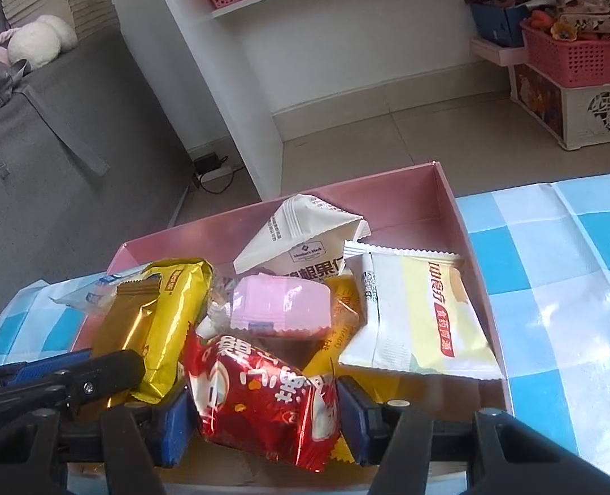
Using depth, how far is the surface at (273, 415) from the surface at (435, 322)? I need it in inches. 3.0
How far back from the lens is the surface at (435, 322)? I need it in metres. 0.159
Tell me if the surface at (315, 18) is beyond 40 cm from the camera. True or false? true
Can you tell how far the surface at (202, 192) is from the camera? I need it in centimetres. 111.3
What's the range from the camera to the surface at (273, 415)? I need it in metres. 0.122
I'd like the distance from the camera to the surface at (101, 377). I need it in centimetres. 14.3
